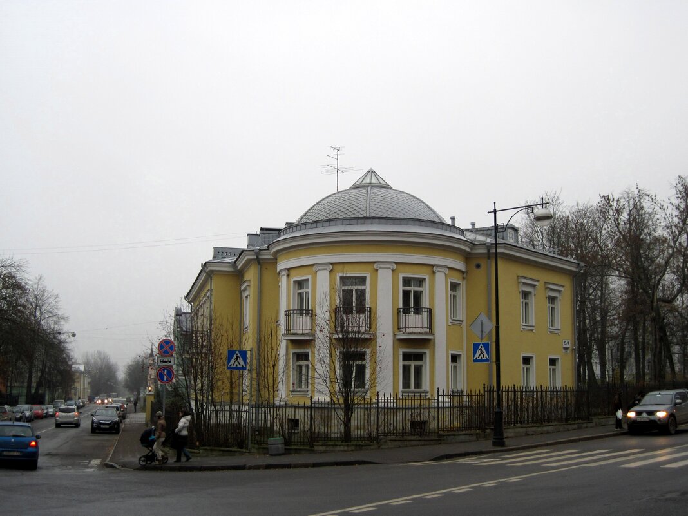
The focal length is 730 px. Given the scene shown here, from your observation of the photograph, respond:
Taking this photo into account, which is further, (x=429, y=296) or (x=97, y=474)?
(x=429, y=296)

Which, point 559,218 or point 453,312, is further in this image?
point 559,218

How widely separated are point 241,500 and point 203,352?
15211 mm

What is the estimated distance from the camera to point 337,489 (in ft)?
47.2

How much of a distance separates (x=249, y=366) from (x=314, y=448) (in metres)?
3.81

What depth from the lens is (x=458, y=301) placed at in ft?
105

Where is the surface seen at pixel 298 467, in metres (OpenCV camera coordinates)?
(-1.24, 5.74, 20.09)

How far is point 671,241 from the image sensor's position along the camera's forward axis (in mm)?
45719

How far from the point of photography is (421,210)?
32.9 m

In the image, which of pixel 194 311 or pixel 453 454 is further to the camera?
pixel 194 311

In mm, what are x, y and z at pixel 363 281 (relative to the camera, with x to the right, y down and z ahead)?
(797, 941, 29750)

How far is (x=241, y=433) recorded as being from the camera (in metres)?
24.4

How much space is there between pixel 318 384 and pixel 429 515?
1869 cm

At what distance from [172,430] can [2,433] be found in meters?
9.27

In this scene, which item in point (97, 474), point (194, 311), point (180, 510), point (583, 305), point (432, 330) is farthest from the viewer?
point (583, 305)

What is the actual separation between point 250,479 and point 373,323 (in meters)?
12.7

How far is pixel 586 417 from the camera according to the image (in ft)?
101

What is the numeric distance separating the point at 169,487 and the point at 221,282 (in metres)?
23.6

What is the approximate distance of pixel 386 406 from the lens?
27.8 m

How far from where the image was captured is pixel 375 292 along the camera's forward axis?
29.4 m

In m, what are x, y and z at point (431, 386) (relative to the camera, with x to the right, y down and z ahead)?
(3.50, 5.14, 29.44)

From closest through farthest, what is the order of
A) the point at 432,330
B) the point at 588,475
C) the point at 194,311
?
the point at 588,475 < the point at 432,330 < the point at 194,311

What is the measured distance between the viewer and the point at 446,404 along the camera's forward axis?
92.3 feet
